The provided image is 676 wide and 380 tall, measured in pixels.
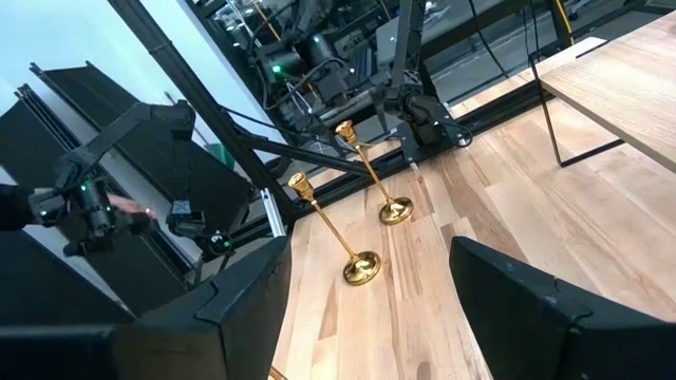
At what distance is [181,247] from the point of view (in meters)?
3.001

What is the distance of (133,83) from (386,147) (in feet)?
9.835

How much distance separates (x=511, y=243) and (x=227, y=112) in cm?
56.8

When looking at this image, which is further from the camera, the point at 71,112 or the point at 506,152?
the point at 71,112

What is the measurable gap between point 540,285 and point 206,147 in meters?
3.759

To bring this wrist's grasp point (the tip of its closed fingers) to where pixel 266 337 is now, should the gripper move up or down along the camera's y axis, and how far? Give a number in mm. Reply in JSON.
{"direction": "down", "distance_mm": 17}

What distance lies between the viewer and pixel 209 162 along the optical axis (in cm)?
348.7

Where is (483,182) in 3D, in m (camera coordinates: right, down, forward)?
(0.230, -0.013, 0.567)

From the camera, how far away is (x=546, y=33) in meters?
2.562

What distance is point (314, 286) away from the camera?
1.934 feet

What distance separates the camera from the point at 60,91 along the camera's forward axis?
2318 millimetres

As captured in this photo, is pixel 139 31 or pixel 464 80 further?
pixel 464 80

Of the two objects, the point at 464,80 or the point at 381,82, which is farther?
the point at 464,80

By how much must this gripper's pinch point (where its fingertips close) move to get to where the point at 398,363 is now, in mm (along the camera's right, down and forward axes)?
(52, 184, 286)

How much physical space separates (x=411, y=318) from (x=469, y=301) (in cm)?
36.9

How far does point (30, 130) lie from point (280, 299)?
3107mm

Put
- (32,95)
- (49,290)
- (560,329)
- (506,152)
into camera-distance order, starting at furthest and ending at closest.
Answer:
(32,95), (49,290), (506,152), (560,329)

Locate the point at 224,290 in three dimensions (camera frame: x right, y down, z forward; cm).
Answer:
(-2.4, 2.0, 6.9)

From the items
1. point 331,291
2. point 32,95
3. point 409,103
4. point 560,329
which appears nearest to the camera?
point 560,329

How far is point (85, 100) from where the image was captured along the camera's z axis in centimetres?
244.5

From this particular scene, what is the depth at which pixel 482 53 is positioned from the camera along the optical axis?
3.393 metres

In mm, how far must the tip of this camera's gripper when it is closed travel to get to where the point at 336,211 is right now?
639

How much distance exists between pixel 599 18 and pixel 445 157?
2.866 meters

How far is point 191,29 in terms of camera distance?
3250mm

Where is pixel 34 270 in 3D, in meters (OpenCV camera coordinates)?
(-1.787, 0.467, 1.944)

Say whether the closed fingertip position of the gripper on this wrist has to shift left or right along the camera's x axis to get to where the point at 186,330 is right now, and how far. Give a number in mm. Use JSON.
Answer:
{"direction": "left", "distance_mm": 33}

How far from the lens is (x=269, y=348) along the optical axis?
0.278 feet
